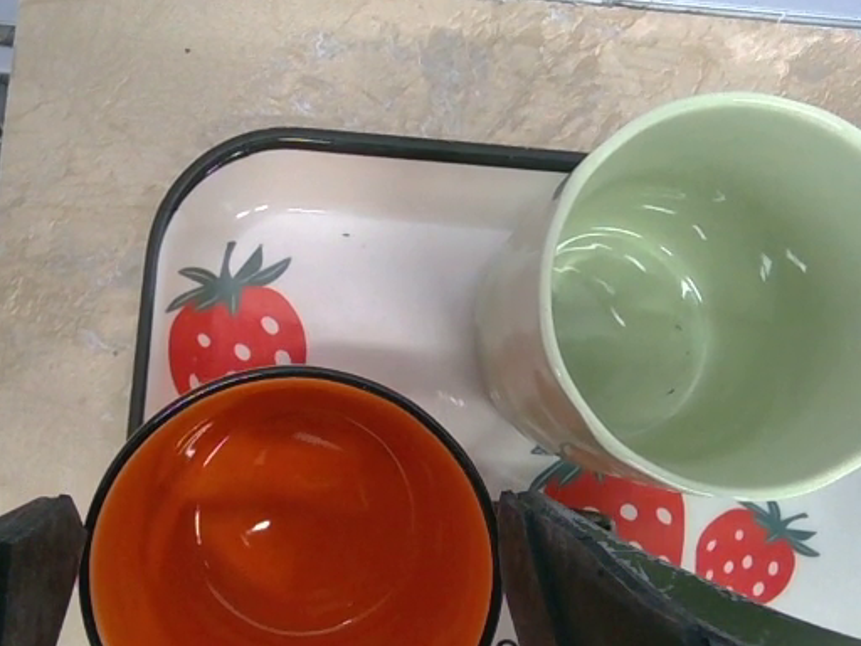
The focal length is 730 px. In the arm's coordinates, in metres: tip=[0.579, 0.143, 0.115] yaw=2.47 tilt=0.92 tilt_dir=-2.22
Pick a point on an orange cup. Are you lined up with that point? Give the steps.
Orange cup: at (288, 574)
Where the gripper would land, going straight down: (299, 499)
Gap right in the image ≈ -0.003 m
Gap up in the image ≈ -0.019 m
Image right, in the arm's axes = (cos(yaw), sin(yaw)) = (cos(2.47), sin(2.47)) = (-0.783, 0.622)
Image up, in the arm's axes = (-sin(yaw), cos(yaw)) = (-0.622, -0.783)
Move = gap right · image right + gap up · image up = -0.003 · (-0.783, 0.622) + (-0.019) · (-0.622, -0.783) = (0.014, 0.013) m
Target = tip + move = (0.579, 0.143) + (0.014, 0.013) = (0.593, 0.156) m
Distance to move = √(0.014² + 0.013²) = 0.019 m
Lined up (within 0.02 m)? 0.019 < 0.02, so yes
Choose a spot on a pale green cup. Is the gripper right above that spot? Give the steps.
Pale green cup: at (718, 350)
Where the gripper would land, going straight down: (299, 499)
Gap right in the image ≈ 0.127 m
Gap up in the image ≈ 0.043 m
Image right, in the arm's axes = (cos(yaw), sin(yaw)) = (cos(2.47), sin(2.47)) = (-0.783, 0.622)
Image up, in the arm's axes = (-sin(yaw), cos(yaw)) = (-0.622, -0.783)
Move = gap right · image right + gap up · image up = 0.127 · (-0.783, 0.622) + 0.043 · (-0.622, -0.783) = (-0.126, 0.045) m
Target = tip + move = (0.579, 0.143) + (-0.126, 0.045) = (0.453, 0.188) m
Distance to move = √((-0.126)² + 0.045²) = 0.134 m
Lined up (within 0.02 m)? 0.134 ≥ 0.02, so no
